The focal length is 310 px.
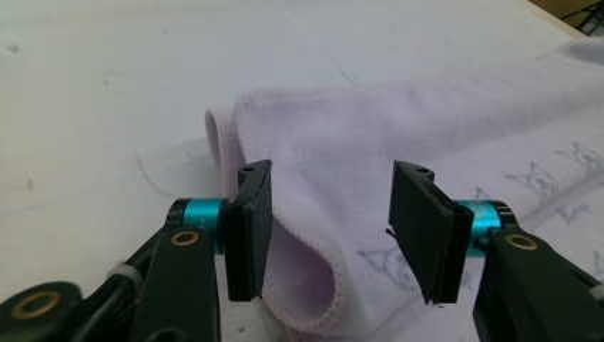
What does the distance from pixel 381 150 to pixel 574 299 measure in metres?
0.110

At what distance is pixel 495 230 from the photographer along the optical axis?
0.243 ft

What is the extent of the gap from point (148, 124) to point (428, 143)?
15.3 cm

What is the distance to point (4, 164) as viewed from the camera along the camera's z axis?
135mm

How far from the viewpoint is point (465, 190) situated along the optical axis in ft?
0.552

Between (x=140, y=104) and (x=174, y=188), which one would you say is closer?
(x=174, y=188)

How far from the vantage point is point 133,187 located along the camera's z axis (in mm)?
140

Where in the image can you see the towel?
(314,214)

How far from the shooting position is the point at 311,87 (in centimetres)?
20.7

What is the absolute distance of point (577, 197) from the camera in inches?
7.65

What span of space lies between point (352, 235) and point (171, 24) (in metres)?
0.199

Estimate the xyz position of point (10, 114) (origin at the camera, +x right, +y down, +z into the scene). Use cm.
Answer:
(-14.3, -2.8, 15.1)

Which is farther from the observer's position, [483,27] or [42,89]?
[483,27]

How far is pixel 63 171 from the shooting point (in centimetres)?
13.8

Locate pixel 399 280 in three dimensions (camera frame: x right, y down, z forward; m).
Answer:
(0.036, 0.040, 0.114)

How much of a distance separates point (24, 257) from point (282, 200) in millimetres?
100

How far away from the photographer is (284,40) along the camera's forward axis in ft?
0.774

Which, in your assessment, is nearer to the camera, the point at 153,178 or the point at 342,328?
the point at 342,328
